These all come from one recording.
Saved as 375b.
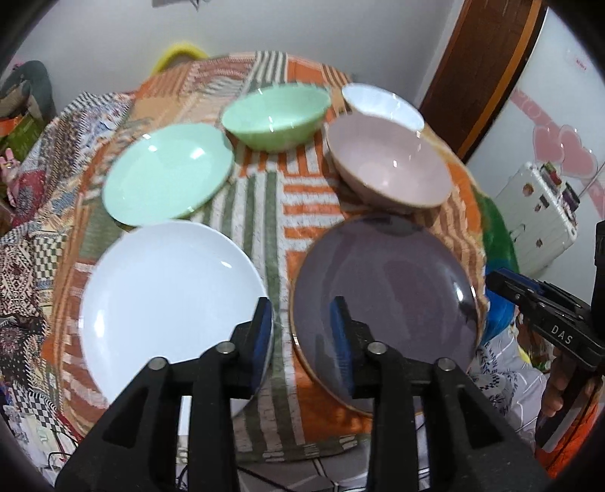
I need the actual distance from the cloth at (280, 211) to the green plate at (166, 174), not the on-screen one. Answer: 16.9 centimetres
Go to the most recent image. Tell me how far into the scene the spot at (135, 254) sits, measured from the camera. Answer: 18.5 centimetres
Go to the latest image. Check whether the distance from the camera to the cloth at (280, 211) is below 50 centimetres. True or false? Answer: true
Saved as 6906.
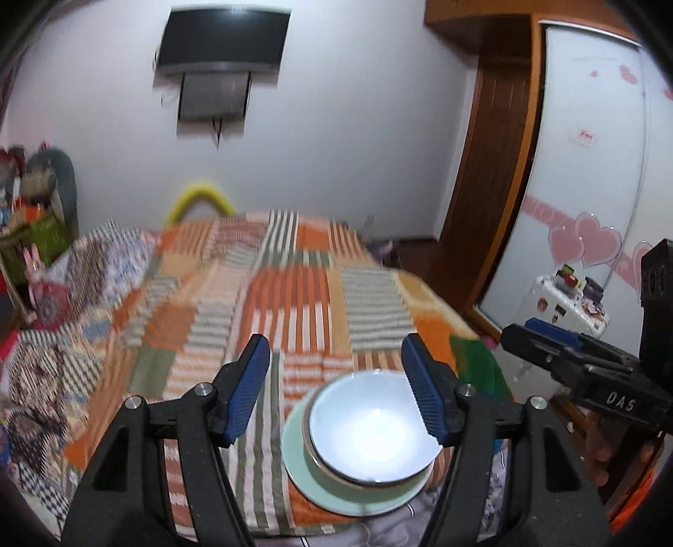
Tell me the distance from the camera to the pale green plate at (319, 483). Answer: 21.6 centimetres
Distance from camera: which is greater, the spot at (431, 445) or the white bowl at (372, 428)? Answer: the white bowl at (372, 428)
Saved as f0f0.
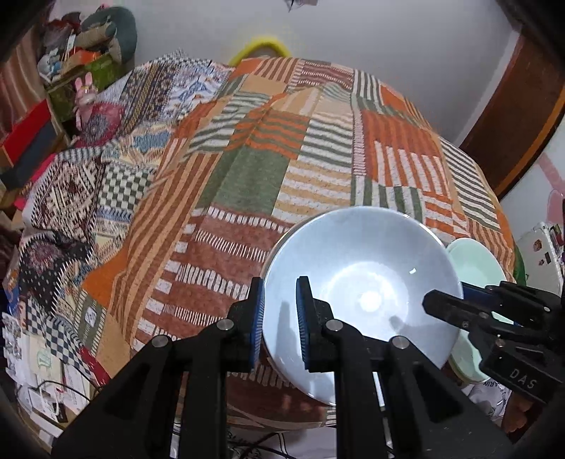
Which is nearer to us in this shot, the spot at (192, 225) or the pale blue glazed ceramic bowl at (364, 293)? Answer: the pale blue glazed ceramic bowl at (364, 293)
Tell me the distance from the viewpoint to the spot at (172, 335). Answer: 15.9 centimetres
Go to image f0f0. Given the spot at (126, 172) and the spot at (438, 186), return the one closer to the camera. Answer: the spot at (438, 186)
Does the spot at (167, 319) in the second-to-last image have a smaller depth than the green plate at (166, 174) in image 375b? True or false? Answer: false
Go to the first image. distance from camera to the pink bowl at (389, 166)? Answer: 28.1 centimetres
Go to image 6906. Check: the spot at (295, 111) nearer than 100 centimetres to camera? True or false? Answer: false
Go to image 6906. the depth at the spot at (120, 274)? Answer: 63.3 centimetres
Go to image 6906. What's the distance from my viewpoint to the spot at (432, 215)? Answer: 236.7 centimetres
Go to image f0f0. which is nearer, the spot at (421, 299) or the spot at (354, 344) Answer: the spot at (354, 344)
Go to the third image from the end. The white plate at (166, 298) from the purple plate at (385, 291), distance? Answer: 19.7 centimetres
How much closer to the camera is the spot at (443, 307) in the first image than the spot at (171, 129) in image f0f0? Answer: 30.5 centimetres
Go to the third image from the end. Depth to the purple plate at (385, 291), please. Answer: 19.7 centimetres
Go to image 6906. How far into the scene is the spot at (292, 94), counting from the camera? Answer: 129.4 centimetres
